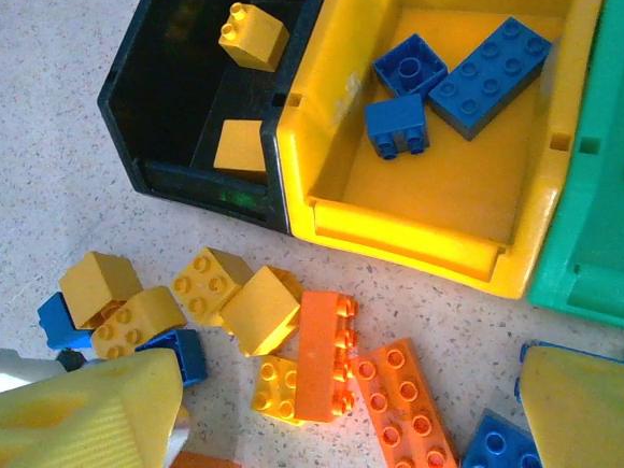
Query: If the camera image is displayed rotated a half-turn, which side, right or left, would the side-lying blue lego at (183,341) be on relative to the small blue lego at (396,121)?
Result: Right
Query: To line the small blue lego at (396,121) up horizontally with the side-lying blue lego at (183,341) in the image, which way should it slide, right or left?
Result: Left
